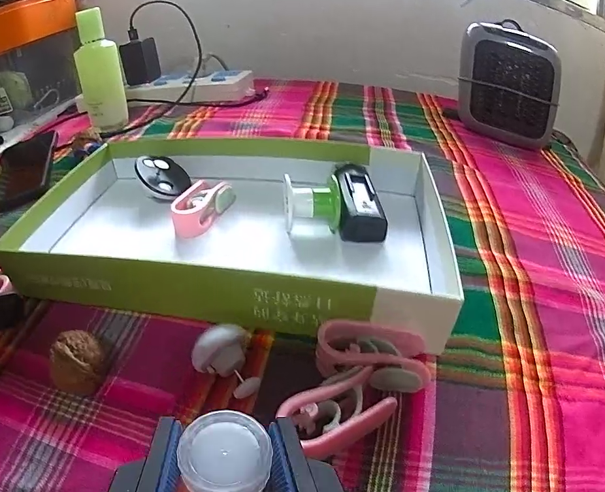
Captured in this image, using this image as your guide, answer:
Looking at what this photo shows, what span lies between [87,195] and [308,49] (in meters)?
0.482

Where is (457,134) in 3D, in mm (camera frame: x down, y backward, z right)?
(-130, -418, 176)

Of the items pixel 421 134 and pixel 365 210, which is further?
pixel 421 134

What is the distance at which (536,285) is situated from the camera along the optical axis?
21.8 cm

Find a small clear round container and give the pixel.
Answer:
(224, 458)

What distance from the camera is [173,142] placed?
0.944 feet

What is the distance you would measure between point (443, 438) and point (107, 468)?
0.444 feet

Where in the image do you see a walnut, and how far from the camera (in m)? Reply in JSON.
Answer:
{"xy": [78, 362], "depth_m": 0.140}

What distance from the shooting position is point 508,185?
0.326 metres

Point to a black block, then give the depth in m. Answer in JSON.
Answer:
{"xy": [361, 204], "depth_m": 0.236}

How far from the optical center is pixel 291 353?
0.573 ft

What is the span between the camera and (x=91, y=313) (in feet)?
0.622

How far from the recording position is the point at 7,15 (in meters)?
0.414

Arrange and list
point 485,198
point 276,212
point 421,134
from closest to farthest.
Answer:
point 276,212 < point 485,198 < point 421,134

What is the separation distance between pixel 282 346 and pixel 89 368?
8.5 cm

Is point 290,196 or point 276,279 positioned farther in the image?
point 290,196

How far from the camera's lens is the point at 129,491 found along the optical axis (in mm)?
70

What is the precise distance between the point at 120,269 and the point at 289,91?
1.370 feet

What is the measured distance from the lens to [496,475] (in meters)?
0.128

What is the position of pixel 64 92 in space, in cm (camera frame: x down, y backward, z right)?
(-30.6, -60.8, -40.8)
